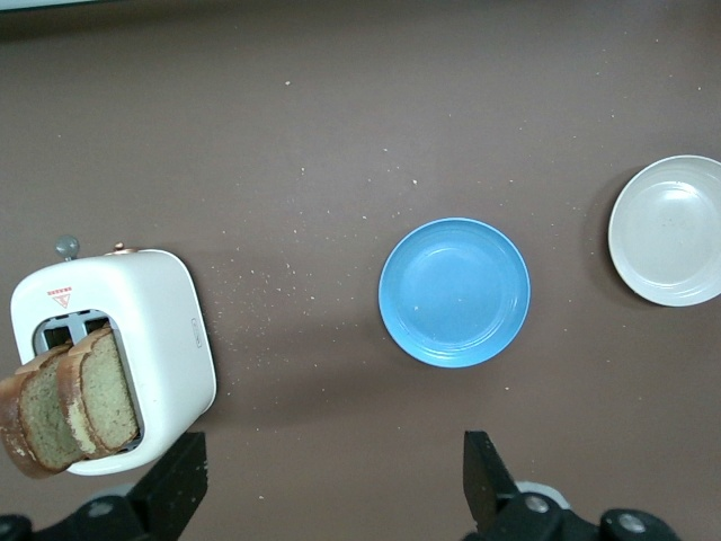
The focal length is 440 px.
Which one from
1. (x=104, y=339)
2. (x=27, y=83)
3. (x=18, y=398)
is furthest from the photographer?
(x=27, y=83)

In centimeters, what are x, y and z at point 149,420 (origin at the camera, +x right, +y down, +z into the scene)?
(-21.6, 14.6, 43.6)

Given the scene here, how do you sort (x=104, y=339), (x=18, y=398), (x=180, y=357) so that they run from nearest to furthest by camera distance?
(x=18, y=398) → (x=104, y=339) → (x=180, y=357)

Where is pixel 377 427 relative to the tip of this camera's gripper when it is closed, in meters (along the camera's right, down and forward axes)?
(0.030, 0.151, 0.445)

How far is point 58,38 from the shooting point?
54.7 cm

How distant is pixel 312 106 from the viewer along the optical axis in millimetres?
563

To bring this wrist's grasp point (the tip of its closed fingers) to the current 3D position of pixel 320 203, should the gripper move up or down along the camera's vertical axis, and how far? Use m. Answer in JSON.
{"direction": "up", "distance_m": 0.157}

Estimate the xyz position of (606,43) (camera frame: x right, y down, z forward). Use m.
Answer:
(0.315, -0.302, 0.562)

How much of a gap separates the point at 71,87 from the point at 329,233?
0.378 metres

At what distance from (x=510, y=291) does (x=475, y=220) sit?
0.105 meters

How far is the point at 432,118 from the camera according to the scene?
0.567 metres

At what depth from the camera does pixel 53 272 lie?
16.81 inches

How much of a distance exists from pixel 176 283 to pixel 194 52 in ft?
0.969

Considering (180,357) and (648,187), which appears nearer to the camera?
(180,357)

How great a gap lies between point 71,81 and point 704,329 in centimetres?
90.9

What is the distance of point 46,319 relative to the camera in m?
0.427

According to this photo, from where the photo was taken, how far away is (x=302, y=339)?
0.596 meters

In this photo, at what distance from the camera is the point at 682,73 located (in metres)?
0.568

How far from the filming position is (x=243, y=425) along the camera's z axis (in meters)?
0.605

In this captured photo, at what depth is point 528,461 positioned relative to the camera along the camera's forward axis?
24.35 inches

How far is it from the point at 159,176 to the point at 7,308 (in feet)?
0.905

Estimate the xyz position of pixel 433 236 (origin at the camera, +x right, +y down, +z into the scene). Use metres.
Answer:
(0.090, -0.051, 0.571)

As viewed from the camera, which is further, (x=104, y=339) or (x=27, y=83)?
(x=27, y=83)

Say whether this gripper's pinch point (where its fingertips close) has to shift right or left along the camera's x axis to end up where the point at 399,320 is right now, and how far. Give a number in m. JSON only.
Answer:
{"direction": "right", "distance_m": 0.057}

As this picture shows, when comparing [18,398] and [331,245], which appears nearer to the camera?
[18,398]

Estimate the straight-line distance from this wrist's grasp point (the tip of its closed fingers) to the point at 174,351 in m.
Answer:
0.365

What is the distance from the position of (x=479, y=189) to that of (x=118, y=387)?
478 mm
